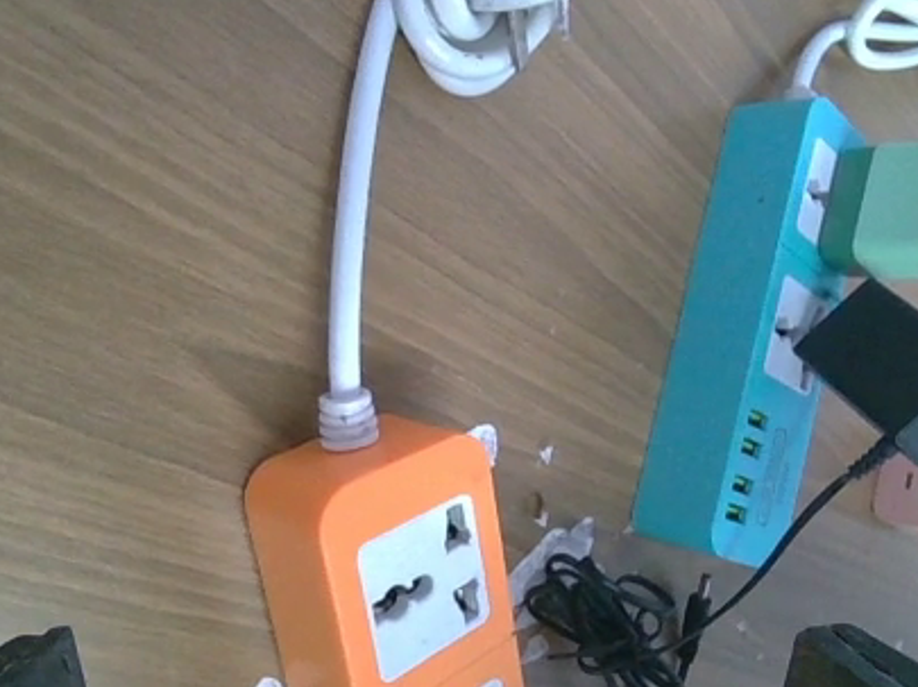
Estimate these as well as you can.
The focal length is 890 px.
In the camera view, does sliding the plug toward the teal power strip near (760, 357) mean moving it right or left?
left
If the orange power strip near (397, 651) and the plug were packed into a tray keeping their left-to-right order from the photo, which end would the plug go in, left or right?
right
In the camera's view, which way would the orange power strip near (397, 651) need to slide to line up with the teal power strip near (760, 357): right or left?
right
